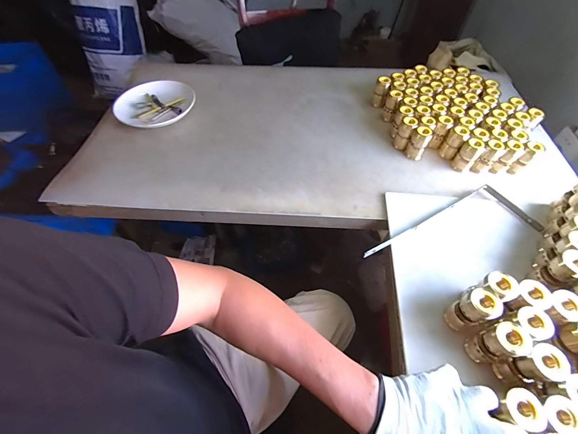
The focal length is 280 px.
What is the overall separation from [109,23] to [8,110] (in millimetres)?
766

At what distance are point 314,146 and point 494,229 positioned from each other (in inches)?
16.60

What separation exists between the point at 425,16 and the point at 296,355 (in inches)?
99.49

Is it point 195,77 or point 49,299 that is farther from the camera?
point 195,77

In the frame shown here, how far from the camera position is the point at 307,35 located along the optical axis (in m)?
1.150

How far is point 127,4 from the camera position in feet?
5.635

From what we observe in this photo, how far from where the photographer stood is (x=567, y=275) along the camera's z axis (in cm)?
43.8

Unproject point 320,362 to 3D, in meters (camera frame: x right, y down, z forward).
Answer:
(0.037, 0.171, 0.332)

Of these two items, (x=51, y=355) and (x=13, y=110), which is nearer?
(x=51, y=355)

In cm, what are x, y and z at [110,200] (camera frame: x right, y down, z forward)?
(-38.4, -3.5, 60.5)

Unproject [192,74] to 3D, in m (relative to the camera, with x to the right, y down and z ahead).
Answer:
(-0.306, -0.453, 0.894)

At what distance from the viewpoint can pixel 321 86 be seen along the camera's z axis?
0.843m

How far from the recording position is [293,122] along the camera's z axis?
734mm

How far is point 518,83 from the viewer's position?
123.3 cm

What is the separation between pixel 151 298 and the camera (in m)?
0.268

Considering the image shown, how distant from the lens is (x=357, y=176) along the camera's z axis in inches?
25.52

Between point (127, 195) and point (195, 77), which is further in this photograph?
point (195, 77)

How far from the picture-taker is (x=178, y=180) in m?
0.634

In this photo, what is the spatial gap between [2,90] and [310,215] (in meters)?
1.970

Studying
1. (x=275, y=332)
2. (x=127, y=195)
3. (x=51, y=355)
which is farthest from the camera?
(x=127, y=195)

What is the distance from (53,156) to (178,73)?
517 mm

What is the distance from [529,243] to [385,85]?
0.509 metres

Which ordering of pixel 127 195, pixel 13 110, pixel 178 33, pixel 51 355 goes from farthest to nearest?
pixel 178 33, pixel 13 110, pixel 127 195, pixel 51 355
